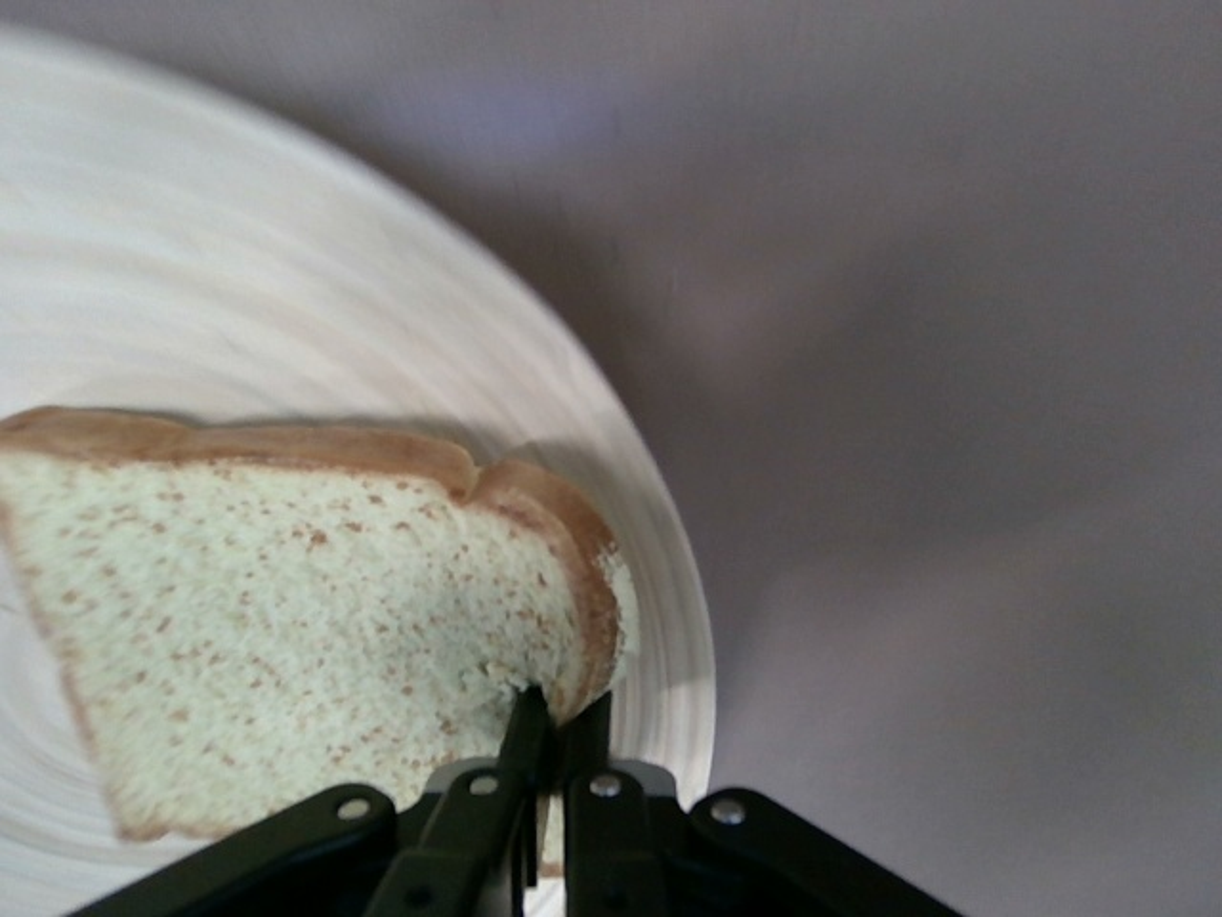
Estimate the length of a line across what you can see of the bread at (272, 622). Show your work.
Real size ≈ 12.3 cm
Endpoints: (39, 622), (634, 622)
Size in pixels = 634 - 39 = 595 px
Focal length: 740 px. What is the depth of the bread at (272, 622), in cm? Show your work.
Distance from the camera = focal length × real size / size in pixels = 740 × 12.3 / 595 = 15.3 cm
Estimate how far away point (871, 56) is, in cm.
17.0
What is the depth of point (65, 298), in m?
0.144
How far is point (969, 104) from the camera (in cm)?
17.6
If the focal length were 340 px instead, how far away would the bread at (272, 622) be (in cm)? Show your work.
Distance from the camera = focal length × real size / size in pixels = 340 × 12.3 / 595 = 7.0 cm
